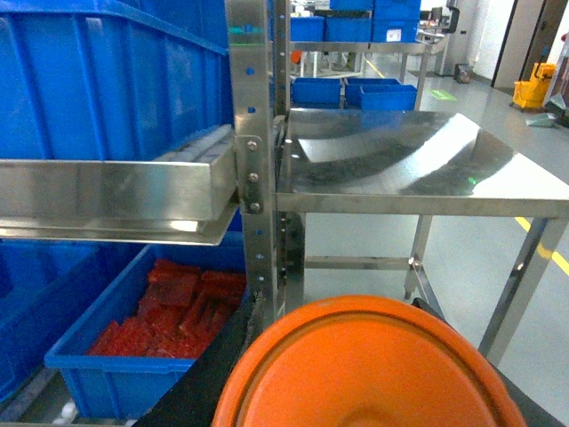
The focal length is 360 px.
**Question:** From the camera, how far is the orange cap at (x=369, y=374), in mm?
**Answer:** 64

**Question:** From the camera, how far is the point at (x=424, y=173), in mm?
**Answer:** 719

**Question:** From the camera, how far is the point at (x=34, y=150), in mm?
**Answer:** 389

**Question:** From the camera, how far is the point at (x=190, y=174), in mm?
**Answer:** 388

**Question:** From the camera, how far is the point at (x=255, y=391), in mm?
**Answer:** 62

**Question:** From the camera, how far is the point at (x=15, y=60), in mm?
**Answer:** 350

